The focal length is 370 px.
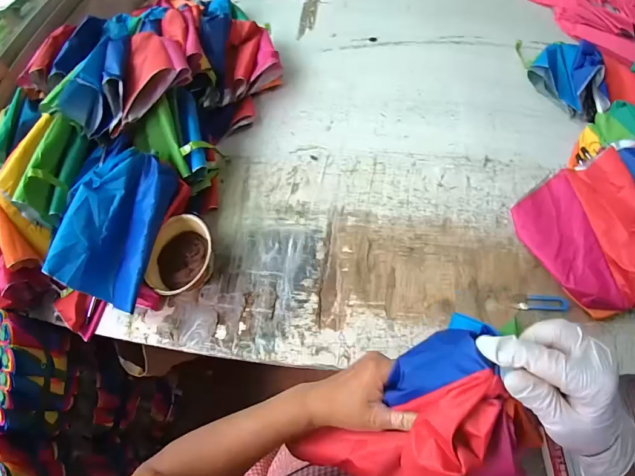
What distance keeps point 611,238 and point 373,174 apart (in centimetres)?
47.2

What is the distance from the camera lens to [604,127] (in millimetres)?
583

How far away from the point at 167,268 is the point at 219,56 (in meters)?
0.497

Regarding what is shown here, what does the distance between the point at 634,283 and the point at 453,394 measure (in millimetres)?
514

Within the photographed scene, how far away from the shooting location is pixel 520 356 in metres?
0.194

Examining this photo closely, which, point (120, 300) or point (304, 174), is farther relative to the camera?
point (304, 174)

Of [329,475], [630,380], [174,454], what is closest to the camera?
[174,454]

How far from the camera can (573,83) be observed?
0.667 meters

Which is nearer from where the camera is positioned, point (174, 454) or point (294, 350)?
point (174, 454)

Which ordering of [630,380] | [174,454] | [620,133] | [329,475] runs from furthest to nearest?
[630,380], [620,133], [329,475], [174,454]

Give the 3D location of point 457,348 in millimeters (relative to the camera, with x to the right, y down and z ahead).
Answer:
(96, 76, 237)

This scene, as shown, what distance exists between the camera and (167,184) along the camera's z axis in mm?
646

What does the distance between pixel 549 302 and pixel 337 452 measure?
0.466 m

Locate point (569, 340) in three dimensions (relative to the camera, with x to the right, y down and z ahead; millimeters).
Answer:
(159, 62, 191)

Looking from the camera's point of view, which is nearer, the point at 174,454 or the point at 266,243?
the point at 174,454

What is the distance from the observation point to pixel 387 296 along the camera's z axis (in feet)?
1.969

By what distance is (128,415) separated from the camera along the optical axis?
3.084 ft

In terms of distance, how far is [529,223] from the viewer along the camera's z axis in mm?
588

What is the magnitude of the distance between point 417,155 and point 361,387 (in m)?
0.515

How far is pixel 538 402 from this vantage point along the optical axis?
7.36 inches

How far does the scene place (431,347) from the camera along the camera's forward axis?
0.261m

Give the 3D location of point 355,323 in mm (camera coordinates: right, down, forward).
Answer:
(61, 138, 591)

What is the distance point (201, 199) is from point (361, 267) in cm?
35.5
